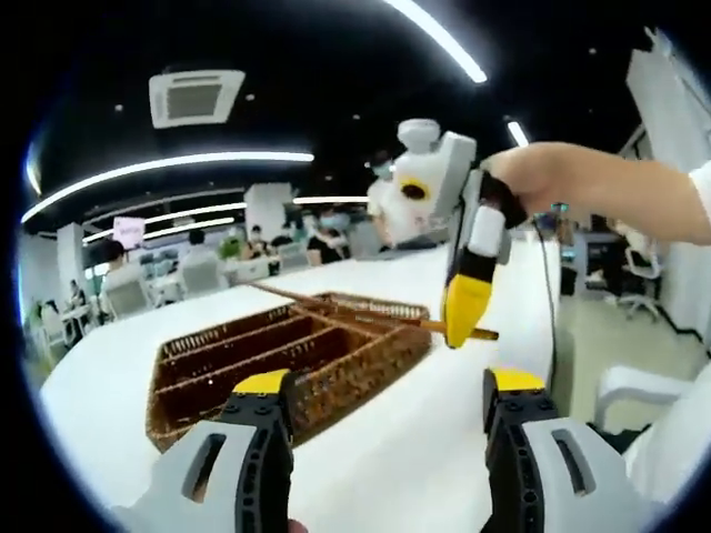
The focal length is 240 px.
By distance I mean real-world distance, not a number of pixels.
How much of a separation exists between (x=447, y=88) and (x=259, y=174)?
132.09 inches

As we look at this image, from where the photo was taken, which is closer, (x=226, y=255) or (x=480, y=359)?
(x=480, y=359)

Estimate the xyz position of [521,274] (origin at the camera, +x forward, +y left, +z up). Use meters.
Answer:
(0.595, -0.413, -0.004)

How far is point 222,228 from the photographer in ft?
11.490

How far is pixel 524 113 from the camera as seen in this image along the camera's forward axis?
2.365 m

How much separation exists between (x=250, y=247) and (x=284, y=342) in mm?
2789

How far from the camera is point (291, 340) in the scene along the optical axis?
32.6cm

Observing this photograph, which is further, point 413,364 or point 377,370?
point 413,364

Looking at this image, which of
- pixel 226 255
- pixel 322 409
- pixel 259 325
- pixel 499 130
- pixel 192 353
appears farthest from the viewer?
pixel 499 130

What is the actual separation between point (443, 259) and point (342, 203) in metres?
3.592

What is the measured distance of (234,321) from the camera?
1.088 feet

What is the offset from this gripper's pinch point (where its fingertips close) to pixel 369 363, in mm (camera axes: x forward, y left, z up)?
(95, 7, -38)

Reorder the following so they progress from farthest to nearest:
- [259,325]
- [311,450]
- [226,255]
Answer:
[226,255]
[259,325]
[311,450]

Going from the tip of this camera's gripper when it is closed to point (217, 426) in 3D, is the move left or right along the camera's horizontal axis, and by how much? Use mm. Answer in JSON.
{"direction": "left", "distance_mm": 58}

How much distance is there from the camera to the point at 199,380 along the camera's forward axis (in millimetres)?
165

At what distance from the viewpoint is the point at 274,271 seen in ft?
8.357

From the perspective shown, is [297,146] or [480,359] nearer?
[480,359]

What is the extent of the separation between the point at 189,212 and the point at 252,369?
14.880 feet

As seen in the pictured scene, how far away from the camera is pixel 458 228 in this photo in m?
0.193

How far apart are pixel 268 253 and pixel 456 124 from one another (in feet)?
10.651

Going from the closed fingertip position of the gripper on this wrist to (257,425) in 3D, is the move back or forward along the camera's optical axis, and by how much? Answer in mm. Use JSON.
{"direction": "back", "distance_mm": 59}

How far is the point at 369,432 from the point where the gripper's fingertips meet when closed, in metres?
0.092

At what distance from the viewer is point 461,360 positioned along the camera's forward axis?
25.6cm

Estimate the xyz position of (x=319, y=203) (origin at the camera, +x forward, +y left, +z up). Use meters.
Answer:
(4.184, 1.123, 1.309)

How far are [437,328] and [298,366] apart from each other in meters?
0.181

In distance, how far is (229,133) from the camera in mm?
2113

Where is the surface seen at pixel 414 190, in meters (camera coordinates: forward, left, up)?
(0.197, -0.031, 0.073)
